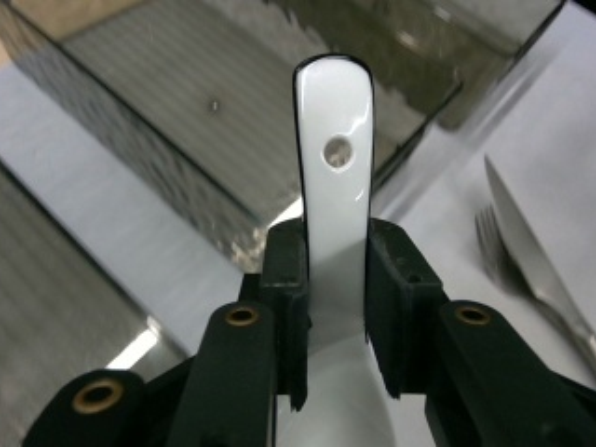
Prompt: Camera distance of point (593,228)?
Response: 29.5 centimetres

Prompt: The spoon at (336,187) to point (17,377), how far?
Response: 20.1 centimetres

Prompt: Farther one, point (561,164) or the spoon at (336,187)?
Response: Point (561,164)

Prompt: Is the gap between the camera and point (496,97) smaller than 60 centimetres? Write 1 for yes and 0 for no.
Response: 1

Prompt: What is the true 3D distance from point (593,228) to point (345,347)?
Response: 29.1 centimetres

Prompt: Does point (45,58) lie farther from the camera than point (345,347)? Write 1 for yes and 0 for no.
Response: 1

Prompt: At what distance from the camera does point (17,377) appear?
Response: 19.5 centimetres

